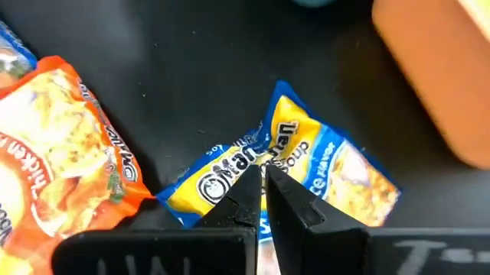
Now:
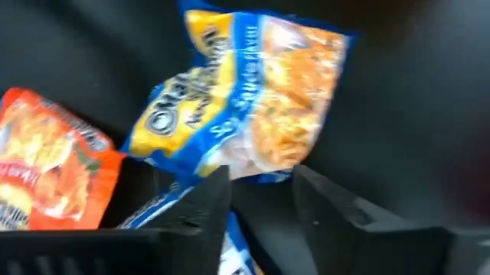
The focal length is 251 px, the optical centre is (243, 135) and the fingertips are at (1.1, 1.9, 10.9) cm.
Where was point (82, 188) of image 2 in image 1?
[89, 209]
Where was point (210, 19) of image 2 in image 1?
[299, 116]
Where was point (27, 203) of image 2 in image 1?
[19, 201]
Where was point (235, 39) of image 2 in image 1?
[315, 148]
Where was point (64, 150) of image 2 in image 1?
[96, 163]
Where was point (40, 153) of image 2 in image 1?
[61, 148]
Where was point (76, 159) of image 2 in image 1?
[105, 180]
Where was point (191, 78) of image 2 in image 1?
[258, 159]
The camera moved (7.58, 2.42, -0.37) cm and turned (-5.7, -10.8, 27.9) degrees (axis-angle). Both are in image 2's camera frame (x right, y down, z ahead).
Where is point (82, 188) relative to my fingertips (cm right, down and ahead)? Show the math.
In image 1: (89, 209)
Lens distortion: small
Corrected for the turn = (89, 209) rotated by (5.7, 10.8, -27.9) degrees = (190, 225)
Disparity in x = 190 − 82 = 108 px
Pixels from centre = 190 − 243 = -53 px
Depth = (focal length × move right − pixels from centre × move ahead) ÷ disparity = (251 × 7.58 − (-53) × (-0.37)) ÷ 108 = (1902.58 − 19.61) ÷ 108 = 1882.97 ÷ 108 = 17.4 cm
Right of the camera = (x − centre x) × depth ÷ focal length = (82 − 243) × 17.4 ÷ 251 = -11.2 cm
Down from the camera = (y − centre y) × depth ÷ focal length = (188 − 135) × 17.4 ÷ 251 = 3.7 cm
From the fingertips = (right, down, depth) − fingertips = (-11.2, 3.7, 17.4) − (1.1, 1.9, 10.9) = (-12.3, 1.8, 6.5) cm
Between the fingers? no
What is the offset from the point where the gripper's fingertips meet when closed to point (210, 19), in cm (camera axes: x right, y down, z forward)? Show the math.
In image 1: (299, 116)
Lens distortion: small
Corrected for the turn = (299, 116) rotated by (5.7, 10.8, -27.9) degrees = (328, 52)
Disparity in x = 328 − 210 = 118 px
Pixels from centre = 328 − 243 = 85 px
Depth = (focal length × move right − pixels from centre × move ahead) ÷ disparity = (251 × 7.58 − 85 × (-0.37)) ÷ 118 = (1902.58 − (-31.45)) ÷ 118 = 1934.03 ÷ 118 = 16.4 cm
Right of the camera = (x − centre x) × depth ÷ focal length = (210 − 243) × 16.4 ÷ 251 = -2.2 cm
Down from the camera = (y − centre y) × depth ÷ focal length = (19 − 135) × 16.4 ÷ 251 = -7.6 cm
From the fingertips = (right, down, depth) − fingertips = (-2.2, -7.6, 16.4) − (1.1, 1.9, 10.9) = (-3.3, -9.5, 5.5) cm
Between the fingers? no
